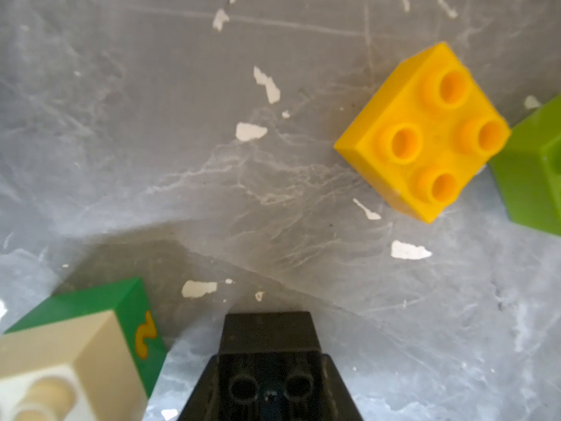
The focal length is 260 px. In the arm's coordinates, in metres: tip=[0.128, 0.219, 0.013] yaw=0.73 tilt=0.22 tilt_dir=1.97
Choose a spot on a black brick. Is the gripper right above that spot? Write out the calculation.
Black brick: pixel (268, 333)
Where the gripper would land: (268, 368)
Gap right in the picture ≈ -0.001 m
Gap up in the picture ≈ 0.017 m
Picture right, in the arm's axes = (cos(yaw), sin(yaw)) = (cos(0.73), sin(0.73)) = (0.745, 0.667)
Picture up, in the arm's axes = (-sin(yaw), cos(yaw)) = (-0.667, 0.745)
Move = gap right × picture right + gap up × picture up = -0.001 × (0.745, 0.667) + 0.017 × (-0.667, 0.745) = (-0.012, 0.012) m
New position = tip + move = (0.128, 0.219) + (-0.012, 0.012) = (0.116, 0.231) m
Length of the move = √((-0.012)² + 0.012²) = 0.017 m
Lined up (within 0.02 m)? 0.017 < 0.02, so yes
